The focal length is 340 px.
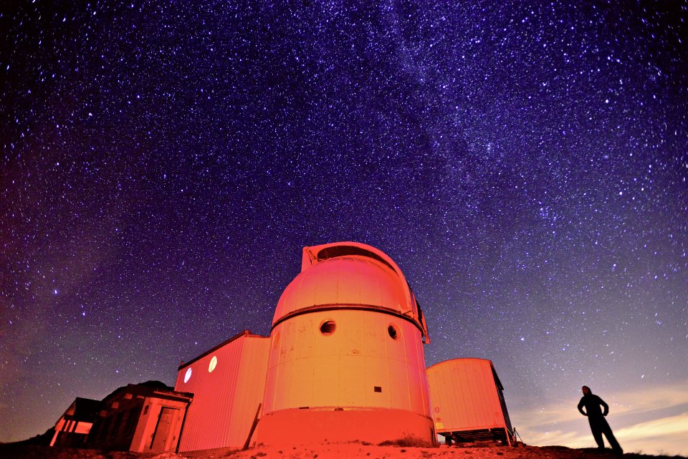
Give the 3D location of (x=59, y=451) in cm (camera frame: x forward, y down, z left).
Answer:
(771, 497, 635)

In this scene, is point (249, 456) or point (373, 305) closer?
point (249, 456)

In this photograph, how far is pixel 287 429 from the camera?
34.8 ft

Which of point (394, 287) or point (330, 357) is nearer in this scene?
point (330, 357)

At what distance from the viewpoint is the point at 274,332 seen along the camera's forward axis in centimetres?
1383

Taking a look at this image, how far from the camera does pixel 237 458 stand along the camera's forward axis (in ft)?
30.3

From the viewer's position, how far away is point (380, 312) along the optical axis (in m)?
12.4

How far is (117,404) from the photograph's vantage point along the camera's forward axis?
1720cm

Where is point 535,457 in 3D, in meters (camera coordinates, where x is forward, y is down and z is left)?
(6.85, 4.54, -3.81)

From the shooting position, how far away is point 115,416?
1770 centimetres

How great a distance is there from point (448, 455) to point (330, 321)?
18.2 ft

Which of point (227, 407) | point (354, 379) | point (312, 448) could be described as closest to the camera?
point (312, 448)

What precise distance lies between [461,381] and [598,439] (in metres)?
7.17

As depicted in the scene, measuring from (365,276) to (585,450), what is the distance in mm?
7968

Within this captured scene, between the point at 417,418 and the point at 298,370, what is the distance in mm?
4119

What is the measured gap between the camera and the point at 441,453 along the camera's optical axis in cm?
800

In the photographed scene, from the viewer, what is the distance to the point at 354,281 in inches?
513

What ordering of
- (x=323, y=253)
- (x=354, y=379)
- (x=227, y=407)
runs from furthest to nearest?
(x=323, y=253)
(x=227, y=407)
(x=354, y=379)

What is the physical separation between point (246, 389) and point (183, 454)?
13.8 ft

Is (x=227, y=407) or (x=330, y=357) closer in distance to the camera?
(x=330, y=357)

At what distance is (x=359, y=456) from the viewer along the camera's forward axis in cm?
820

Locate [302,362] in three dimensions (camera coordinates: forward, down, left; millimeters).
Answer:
(11539, 4461, 1403)

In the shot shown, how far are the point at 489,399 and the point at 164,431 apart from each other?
13.9 metres
